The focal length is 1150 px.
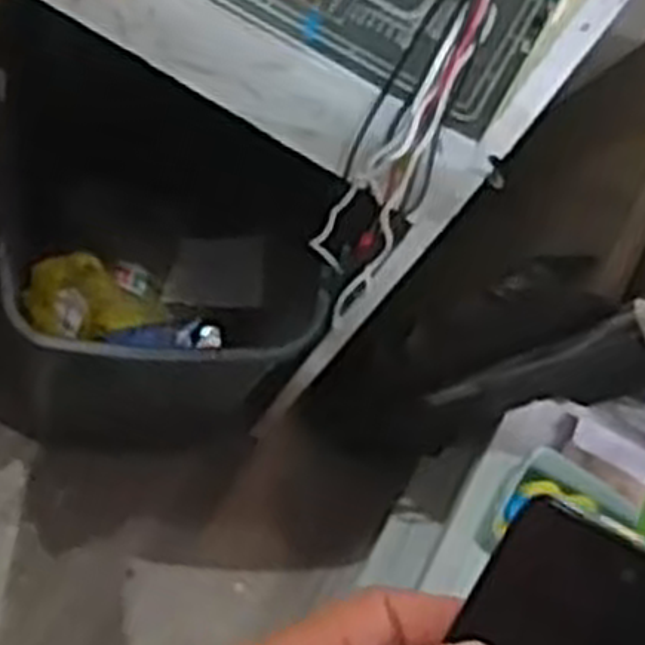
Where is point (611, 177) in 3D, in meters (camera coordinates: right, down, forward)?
(0.235, -0.122, 0.993)

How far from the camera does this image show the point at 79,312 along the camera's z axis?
133.3cm

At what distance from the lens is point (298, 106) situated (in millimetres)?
790

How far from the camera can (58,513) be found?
136.9cm

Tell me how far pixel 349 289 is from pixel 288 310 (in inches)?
9.92

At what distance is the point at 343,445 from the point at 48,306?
0.412 m

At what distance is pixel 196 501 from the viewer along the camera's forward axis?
4.640 feet

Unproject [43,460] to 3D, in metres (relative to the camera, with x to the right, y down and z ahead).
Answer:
(-0.332, 0.165, 1.368)

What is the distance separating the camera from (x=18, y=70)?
1.016 meters

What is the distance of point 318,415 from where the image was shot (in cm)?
147.6

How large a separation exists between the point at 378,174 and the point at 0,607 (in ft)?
2.557

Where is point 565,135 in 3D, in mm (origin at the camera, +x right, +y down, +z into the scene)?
(217, -171, 1080)

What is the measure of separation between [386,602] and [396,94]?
1.539 ft

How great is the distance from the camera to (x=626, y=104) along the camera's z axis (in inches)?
41.52

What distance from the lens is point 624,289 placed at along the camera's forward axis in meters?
0.935

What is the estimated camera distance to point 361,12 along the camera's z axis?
77.8cm
